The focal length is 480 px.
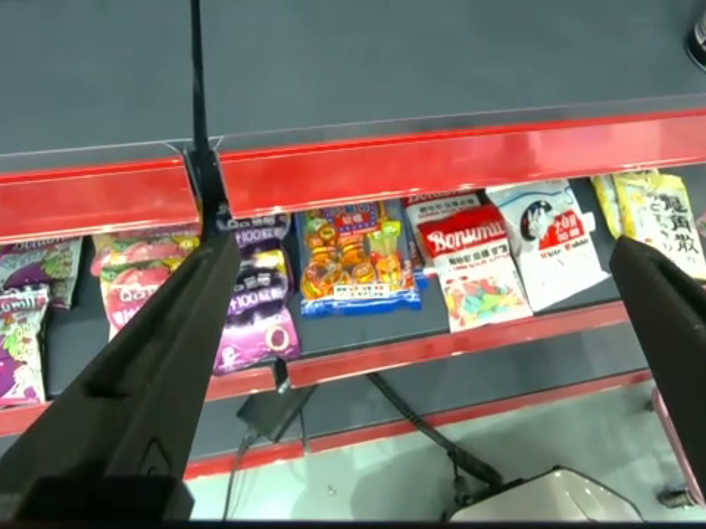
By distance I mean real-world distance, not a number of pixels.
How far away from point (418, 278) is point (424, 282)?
0.01 m

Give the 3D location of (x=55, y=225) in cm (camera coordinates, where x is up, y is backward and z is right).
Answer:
(2.2, -29.0, -17.2)

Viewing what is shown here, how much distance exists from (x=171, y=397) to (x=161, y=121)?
0.759 ft

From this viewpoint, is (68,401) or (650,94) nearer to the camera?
(68,401)

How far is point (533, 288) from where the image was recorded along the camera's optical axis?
0.68m

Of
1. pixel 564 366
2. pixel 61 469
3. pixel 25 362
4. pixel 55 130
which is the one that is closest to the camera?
pixel 61 469

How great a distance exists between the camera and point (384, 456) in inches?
41.68

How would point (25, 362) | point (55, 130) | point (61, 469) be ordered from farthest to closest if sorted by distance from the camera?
point (25, 362) > point (55, 130) > point (61, 469)

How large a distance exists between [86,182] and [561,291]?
612 mm

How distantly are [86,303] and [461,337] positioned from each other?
0.52m

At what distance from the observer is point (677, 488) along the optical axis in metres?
1.03

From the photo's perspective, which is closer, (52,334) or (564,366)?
(52,334)

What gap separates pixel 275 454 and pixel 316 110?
86.9 centimetres

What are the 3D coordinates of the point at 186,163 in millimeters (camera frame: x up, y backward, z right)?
(56, -277, -93)

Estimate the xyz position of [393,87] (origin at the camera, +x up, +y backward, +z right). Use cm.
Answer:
(10.8, -29.3, 2.5)

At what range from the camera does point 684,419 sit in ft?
0.30

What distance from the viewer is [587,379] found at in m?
1.04

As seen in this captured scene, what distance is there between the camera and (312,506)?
102.2cm

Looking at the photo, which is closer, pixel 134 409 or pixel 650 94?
pixel 134 409

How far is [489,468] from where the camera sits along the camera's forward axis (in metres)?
1.04

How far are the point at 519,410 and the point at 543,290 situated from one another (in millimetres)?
537

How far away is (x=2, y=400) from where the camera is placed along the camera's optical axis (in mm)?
616

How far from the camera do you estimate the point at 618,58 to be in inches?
12.35
